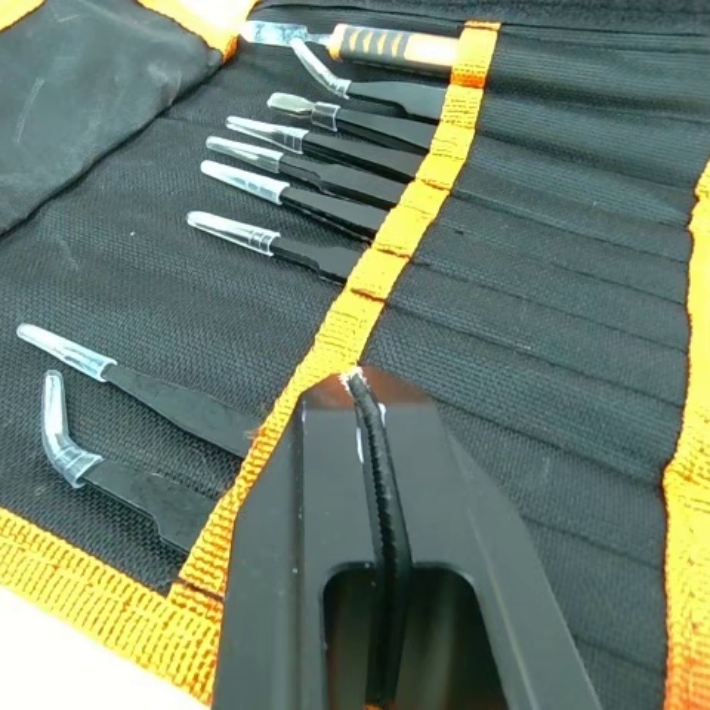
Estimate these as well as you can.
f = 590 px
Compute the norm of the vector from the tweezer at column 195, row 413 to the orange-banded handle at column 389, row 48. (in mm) 130
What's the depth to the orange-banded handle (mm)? 174
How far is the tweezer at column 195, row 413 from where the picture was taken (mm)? 107
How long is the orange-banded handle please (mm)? 38
